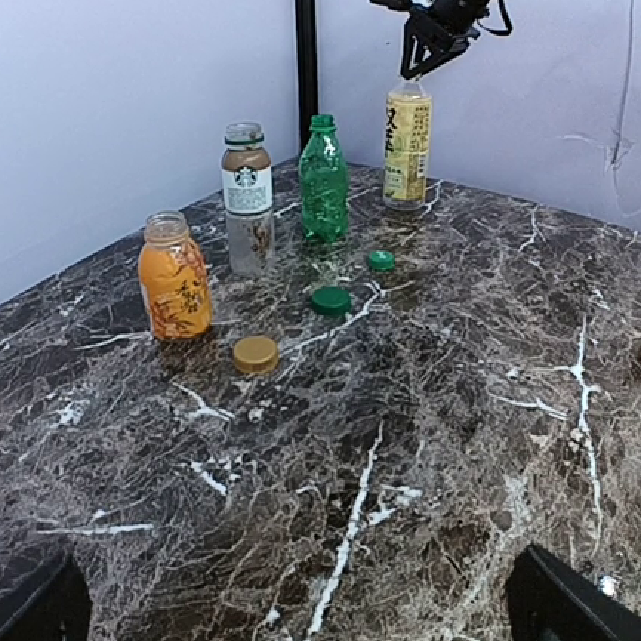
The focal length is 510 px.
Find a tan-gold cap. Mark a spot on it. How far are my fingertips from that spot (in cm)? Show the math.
Where the fingertips would meet: at (300, 584), depth ≈ 9.2 cm
Tan-gold cap: at (256, 351), depth ≈ 44.4 cm
Ahead = object depth - fingertip depth = 44.4 - 9.2 = 35.2 cm
Right of the fingertips ≈ -3.0 cm
Down from the fingertips ≈ -2.2 cm
Total distance = √(ahead² + right² + down²) = √(35.2² + (-3.0)² + (-2.2)²) = 35.4 cm
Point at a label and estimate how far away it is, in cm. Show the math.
Position in the image: (246, 187)
Edges: (224, 190), (273, 190)
Span in the image = 273 - 224 = 49 px
Real span ≈ 5.1 cm
Distance from the camera = focal length · real span / span in the image = 510 · 5.1 / 49 = 53.1 cm
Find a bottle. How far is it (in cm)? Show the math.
Position in the image: (321, 169)
Edges: (318, 115), (329, 241)
Span in the image = √((329 - 318)² + (241 - 115)²) = 126 px
Real span ≈ 15.8 cm
Distance from the camera = focal length · real span / span in the image = 510 · 15.8 / 126 = 64.0 cm
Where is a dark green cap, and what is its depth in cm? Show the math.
Position in the image: (332, 299)
Edges: (311, 301), (351, 301)
Span in the image = 351 - 311 = 40 px
Real span ≈ 4.0 cm
Distance from the camera = focal length · real span / span in the image = 510 · 4.0 / 40 = 51.0 cm
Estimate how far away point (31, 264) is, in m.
0.611
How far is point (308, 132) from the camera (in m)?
1.014
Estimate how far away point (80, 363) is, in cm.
45.5
